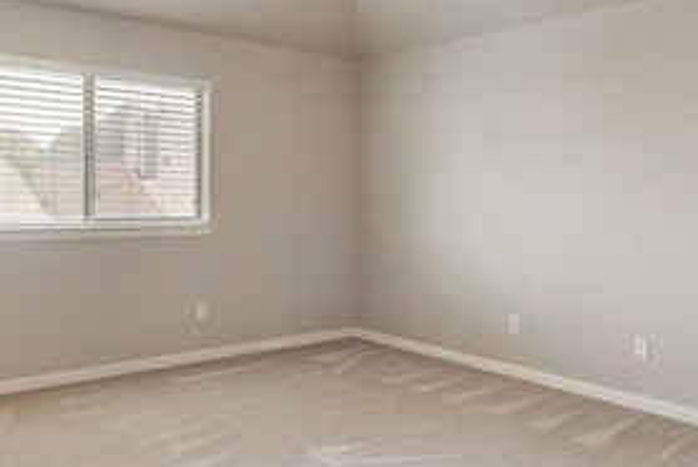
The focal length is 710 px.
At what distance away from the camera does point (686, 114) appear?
14.9ft

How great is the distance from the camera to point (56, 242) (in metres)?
4.56

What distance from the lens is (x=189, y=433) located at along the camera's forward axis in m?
3.86

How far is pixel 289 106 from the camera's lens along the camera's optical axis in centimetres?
588

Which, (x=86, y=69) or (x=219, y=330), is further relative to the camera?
(x=219, y=330)

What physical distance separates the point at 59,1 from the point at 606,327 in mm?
4146

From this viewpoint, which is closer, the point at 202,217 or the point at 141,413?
the point at 141,413

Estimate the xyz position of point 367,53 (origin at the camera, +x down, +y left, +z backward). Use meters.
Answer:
(-1.58, -0.13, -6.21)

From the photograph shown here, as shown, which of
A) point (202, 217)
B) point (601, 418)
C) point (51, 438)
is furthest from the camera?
point (202, 217)

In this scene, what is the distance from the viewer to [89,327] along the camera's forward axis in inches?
187

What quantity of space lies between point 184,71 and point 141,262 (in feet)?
4.80

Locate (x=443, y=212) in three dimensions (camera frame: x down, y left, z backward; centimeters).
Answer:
(-18, -70, -582)

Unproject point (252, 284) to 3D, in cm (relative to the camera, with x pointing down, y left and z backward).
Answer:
(41, 81, -573)

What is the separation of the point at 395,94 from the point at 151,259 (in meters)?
2.51

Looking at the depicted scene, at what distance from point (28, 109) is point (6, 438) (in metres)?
2.08

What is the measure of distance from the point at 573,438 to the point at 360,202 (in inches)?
114

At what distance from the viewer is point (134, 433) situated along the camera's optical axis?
3799 mm

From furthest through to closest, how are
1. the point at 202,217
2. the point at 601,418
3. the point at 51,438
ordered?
the point at 202,217 → the point at 601,418 → the point at 51,438

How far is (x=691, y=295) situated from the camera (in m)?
4.58

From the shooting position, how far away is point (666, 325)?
4.69m

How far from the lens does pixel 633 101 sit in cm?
476

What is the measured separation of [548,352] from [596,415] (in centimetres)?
69
